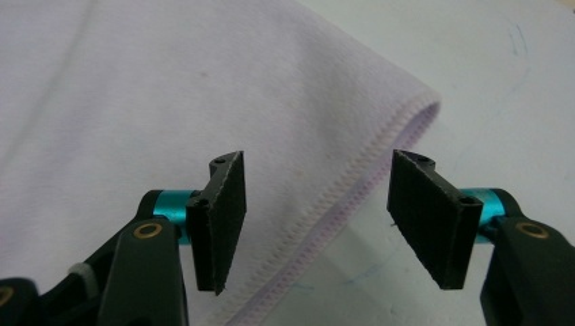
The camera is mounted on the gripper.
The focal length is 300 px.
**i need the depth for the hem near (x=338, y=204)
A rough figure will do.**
0.12 m

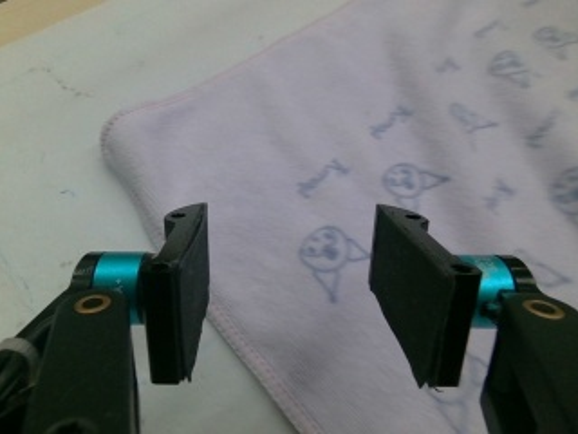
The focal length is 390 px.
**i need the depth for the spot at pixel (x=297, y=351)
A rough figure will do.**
0.14 m

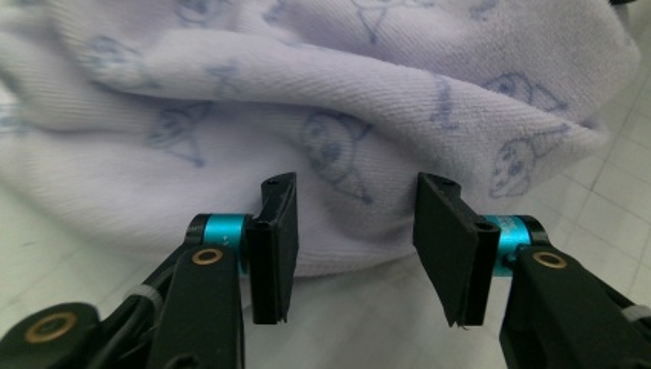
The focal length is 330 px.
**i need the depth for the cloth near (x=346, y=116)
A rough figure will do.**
0.09 m

